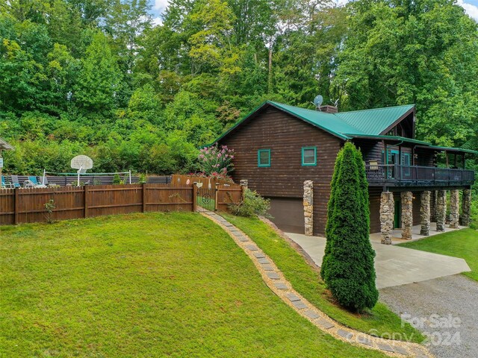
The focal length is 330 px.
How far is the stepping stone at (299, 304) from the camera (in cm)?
796.5
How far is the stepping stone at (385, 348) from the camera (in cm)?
702.7
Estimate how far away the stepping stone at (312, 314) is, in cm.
765.8
